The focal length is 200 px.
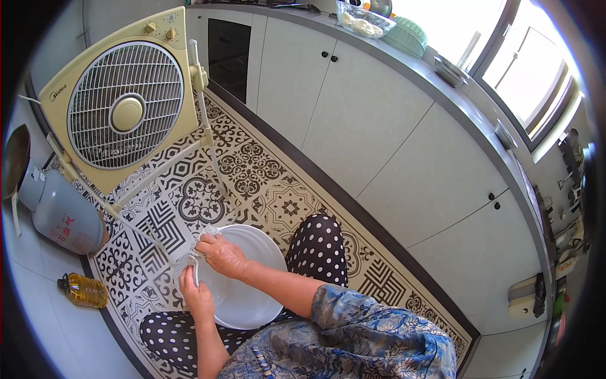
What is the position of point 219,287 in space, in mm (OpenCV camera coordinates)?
(-350, 415, 743)

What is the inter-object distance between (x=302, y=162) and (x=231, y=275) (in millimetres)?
898

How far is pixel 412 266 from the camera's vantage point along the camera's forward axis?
0.912 metres

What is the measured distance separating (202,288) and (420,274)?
1096mm

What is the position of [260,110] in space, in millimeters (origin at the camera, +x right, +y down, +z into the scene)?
(-256, -548, 1185)

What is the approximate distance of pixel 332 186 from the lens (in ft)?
3.649

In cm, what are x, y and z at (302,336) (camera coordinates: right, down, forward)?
(0.7, 25.2, 27.8)

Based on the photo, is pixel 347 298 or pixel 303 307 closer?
pixel 347 298

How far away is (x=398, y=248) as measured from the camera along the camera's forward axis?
3.094ft

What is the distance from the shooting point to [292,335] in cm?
28.6

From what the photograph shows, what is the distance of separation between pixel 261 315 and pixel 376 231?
2.473ft

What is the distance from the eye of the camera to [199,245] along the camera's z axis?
1.276ft

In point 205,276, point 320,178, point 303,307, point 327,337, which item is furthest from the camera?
point 320,178

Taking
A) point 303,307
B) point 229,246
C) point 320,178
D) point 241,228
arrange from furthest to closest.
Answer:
point 320,178
point 241,228
point 229,246
point 303,307

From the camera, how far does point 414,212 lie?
0.785 metres

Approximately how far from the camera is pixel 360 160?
0.895m

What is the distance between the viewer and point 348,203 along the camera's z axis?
3.517 feet

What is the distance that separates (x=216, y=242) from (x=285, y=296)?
19.0 cm

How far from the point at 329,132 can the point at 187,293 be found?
0.885 m

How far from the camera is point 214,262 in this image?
382 millimetres

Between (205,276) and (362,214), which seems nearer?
(205,276)

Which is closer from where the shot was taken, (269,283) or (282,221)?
(269,283)

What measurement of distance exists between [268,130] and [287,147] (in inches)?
8.06
